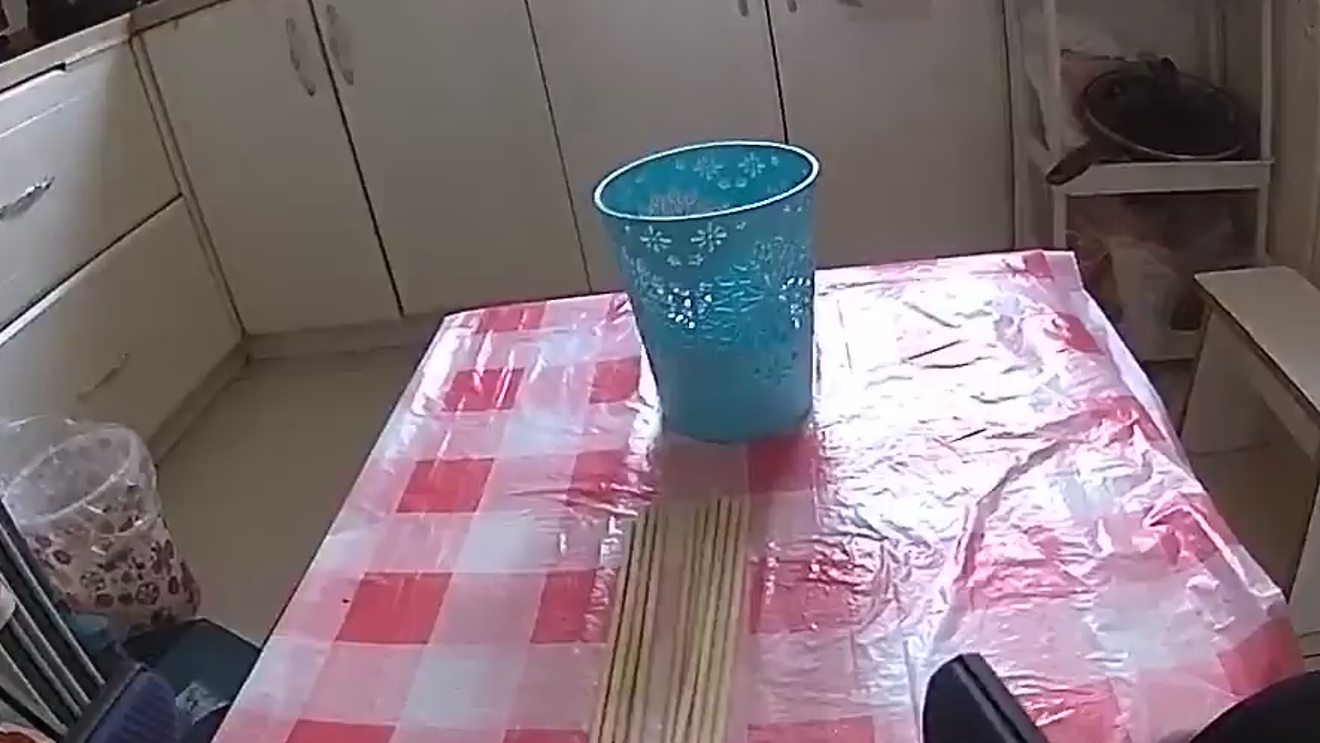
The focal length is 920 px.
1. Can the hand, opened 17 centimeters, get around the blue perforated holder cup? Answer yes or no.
Yes.
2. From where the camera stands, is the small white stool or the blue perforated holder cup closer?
The blue perforated holder cup.
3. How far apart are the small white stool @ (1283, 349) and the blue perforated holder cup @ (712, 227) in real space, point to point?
Approx. 74.6 centimeters.
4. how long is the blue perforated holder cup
Approx. 19.5 centimeters.
